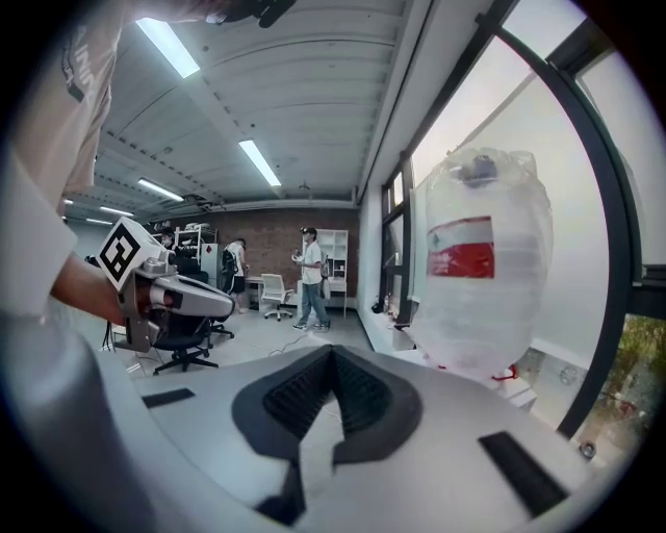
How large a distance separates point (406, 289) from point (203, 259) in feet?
14.011

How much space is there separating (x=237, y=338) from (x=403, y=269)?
95.04 inches

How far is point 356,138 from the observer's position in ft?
6.088

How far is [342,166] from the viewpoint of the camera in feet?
8.316

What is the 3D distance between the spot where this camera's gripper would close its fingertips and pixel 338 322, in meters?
3.010

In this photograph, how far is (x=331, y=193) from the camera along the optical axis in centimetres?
364.7

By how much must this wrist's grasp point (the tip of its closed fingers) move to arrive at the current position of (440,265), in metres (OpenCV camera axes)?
(0.203, -0.056, 0.155)

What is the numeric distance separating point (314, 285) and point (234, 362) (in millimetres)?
1516

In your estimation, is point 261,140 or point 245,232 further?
point 245,232

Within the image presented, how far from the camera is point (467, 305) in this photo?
0.680ft

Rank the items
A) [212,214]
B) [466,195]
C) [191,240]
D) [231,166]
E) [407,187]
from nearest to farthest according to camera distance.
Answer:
[466,195] → [407,187] → [231,166] → [191,240] → [212,214]

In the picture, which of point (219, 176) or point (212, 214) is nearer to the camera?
point (219, 176)

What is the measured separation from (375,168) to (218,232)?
423.8cm

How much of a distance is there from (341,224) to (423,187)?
237.1cm

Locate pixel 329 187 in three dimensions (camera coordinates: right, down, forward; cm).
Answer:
(-15.0, -183.9, 337.5)

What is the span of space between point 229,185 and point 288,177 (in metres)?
1.510

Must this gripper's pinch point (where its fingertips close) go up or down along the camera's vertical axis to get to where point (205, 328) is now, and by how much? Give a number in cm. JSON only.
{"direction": "down", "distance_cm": 53.2}

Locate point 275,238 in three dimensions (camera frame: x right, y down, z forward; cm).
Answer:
(-150.8, -71.2, 371.0)

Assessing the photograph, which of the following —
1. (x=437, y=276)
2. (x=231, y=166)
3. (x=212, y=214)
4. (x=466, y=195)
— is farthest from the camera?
(x=212, y=214)

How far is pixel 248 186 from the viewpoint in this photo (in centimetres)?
314.4

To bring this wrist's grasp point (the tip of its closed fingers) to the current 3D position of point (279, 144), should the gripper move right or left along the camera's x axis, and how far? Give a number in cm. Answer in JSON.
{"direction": "left", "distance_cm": 84.5}

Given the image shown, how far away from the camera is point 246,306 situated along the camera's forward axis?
3358 millimetres

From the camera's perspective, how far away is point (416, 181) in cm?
161.8

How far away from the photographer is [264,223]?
145.94 inches

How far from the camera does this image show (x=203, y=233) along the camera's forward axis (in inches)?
129.70

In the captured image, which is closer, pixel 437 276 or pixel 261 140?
pixel 437 276

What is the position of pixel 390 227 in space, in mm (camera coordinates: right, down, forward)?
(926, -676, 2513)
